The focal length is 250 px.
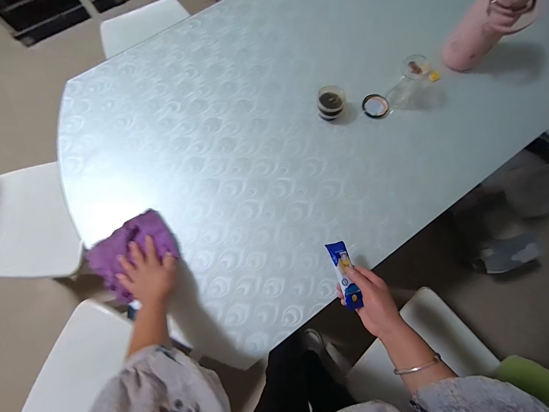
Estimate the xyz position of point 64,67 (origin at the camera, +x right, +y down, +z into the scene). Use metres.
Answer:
(-1.461, -0.960, 1.757)

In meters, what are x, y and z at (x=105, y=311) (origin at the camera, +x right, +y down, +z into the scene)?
(-0.551, 0.345, 0.828)

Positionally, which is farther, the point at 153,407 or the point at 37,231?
the point at 37,231

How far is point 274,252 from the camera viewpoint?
56.5 centimetres

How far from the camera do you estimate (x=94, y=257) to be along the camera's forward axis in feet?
1.790

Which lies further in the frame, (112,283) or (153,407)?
(112,283)

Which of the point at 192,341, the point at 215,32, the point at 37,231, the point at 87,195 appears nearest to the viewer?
the point at 192,341

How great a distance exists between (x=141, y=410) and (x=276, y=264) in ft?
1.076

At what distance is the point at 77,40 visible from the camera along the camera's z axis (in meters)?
1.715

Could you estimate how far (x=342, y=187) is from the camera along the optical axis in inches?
23.71

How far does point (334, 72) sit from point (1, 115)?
2.345 meters

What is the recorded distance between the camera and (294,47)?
0.718m

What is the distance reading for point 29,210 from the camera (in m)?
1.072

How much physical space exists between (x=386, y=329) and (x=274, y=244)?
267 millimetres

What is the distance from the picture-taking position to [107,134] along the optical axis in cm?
64.2

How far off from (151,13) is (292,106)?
1047mm

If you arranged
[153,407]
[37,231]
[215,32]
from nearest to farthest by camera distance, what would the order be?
1. [153,407]
2. [215,32]
3. [37,231]

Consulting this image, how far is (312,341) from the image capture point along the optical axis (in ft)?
3.764

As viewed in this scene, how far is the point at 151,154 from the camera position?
63.1 cm

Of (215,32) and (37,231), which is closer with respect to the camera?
(215,32)

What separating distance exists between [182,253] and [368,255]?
16.34 inches

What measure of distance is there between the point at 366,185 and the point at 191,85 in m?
0.532

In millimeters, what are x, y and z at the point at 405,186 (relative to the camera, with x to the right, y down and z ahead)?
(314, -45, 604)
